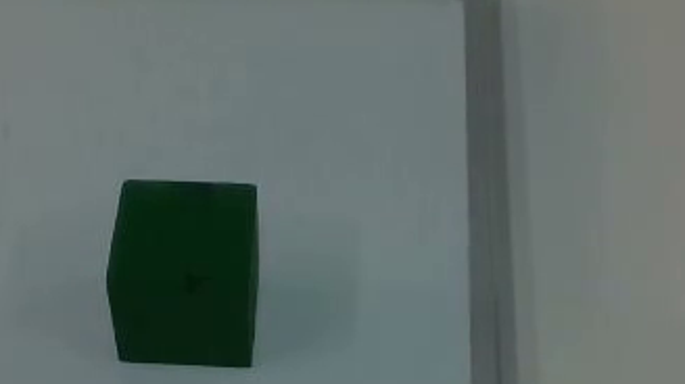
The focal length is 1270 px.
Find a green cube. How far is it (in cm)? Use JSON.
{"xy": [184, 264], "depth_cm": 42.7}
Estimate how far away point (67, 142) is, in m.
0.546
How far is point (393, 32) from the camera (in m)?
0.582
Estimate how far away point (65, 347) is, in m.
0.474
